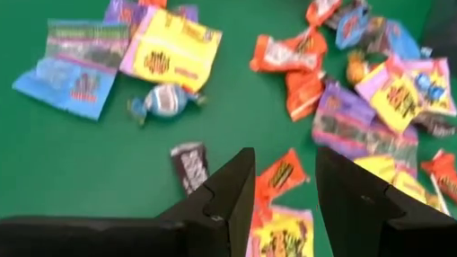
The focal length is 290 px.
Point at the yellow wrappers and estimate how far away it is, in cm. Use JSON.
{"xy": [171, 53], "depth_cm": 28.2}
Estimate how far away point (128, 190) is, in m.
0.241
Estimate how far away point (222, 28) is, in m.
0.336
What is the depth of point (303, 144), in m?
0.312
